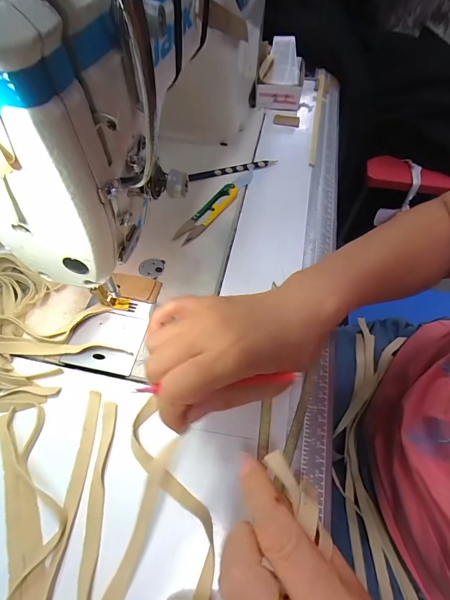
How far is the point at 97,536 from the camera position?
0.697ft

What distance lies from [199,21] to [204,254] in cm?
18.7

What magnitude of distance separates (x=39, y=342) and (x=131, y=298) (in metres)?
0.085

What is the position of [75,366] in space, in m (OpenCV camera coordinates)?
(-0.127, 0.056, 0.272)

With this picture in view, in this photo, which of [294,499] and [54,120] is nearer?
[54,120]

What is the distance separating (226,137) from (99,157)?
31.3 cm

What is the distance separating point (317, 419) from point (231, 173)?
30.2cm

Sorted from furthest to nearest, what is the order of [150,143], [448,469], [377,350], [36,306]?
[377,350], [36,306], [448,469], [150,143]

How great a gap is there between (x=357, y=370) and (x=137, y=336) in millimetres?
273

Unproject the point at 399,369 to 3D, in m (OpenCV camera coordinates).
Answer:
(0.203, 0.081, 0.373)

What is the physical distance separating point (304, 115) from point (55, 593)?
0.596 m

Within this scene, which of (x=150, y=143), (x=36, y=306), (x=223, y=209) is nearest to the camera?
(x=150, y=143)

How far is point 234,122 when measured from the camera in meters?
0.435

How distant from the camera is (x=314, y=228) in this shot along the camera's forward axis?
1.212 ft

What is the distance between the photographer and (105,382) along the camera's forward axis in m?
0.265

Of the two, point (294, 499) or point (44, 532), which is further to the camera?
point (44, 532)

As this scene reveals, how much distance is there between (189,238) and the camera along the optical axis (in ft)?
1.138

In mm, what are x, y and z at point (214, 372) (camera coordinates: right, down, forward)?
(-6, 40, 176)

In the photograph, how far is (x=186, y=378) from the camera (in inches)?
6.89

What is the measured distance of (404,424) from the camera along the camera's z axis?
287 millimetres

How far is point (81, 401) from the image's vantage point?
0.258m

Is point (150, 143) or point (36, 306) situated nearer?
point (150, 143)

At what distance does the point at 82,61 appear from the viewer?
0.139m
